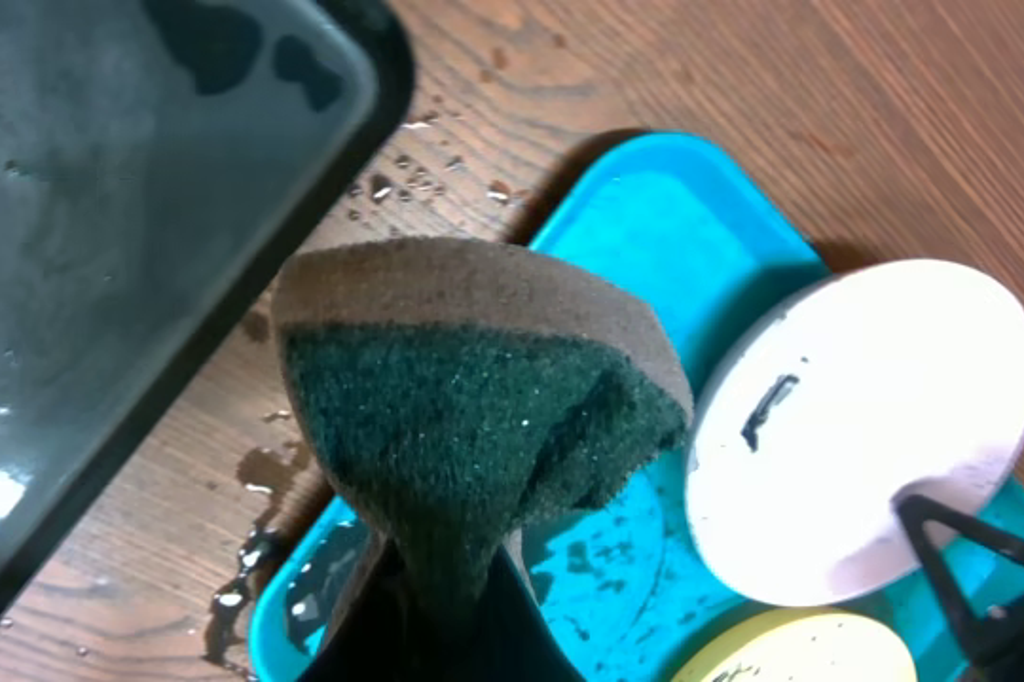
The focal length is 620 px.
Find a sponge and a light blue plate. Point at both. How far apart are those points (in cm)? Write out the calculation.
Sponge: pixel (486, 381), depth ≈ 6.9 cm
Light blue plate: pixel (668, 224), depth ≈ 27.1 cm
Offset in the image plane ≈ 11.1 cm
Depth offset = 27.1 - 6.9 = 20.2 cm
Distance = √(offset in the image plane² + depth offset²) = √(11.1² + 20.2²) = 23.0 cm
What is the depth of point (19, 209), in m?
0.206
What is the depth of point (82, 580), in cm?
24.8
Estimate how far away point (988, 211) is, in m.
0.321
